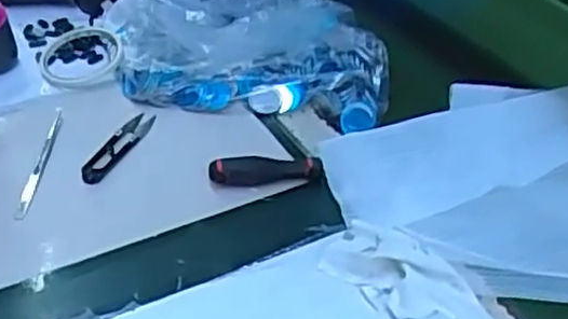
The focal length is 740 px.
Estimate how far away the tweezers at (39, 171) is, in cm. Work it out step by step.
Edges: (61, 110), (18, 219)
Physical size across the line of sight ~ 10.0 cm
Apparent size = sqrt((61 - 18)**2 + (219 - 110)**2) = 117 px
Distance = focal length * physical size / apparent size = 740 * 10.0 / 117 = 63.2 cm
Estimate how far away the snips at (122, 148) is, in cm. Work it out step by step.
Edges: (153, 114), (85, 183)
Physical size across the line of sight ~ 8.5 cm
Apparent size = sqrt((153 - 85)**2 + (183 - 114)**2) = 97 px
Distance = focal length * physical size / apparent size = 740 * 8.5 / 97 = 64.8 cm
